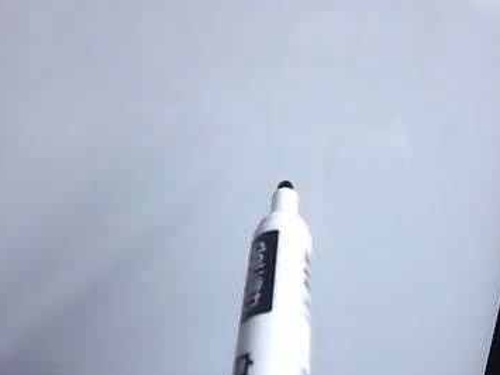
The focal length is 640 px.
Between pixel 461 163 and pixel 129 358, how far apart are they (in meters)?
0.287

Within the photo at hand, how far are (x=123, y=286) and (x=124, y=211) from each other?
0.060m

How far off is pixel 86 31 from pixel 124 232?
13.5 centimetres

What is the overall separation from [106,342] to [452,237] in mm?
269

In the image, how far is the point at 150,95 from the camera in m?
0.416

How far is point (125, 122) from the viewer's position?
1.394 feet

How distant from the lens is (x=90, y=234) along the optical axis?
0.461 metres

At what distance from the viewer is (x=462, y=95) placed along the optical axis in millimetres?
382

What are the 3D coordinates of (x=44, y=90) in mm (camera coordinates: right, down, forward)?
(-129, -61, 426)

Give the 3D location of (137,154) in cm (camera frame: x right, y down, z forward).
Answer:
(-7.3, -2.1, 43.2)

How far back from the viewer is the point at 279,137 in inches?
16.21

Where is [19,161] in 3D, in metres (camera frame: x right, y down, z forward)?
(-0.152, -0.017, 0.448)

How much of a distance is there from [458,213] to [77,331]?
0.294 meters

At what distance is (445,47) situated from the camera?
0.373 meters

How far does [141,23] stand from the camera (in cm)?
39.9

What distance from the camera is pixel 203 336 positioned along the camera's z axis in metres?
0.480

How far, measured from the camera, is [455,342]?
1.472ft
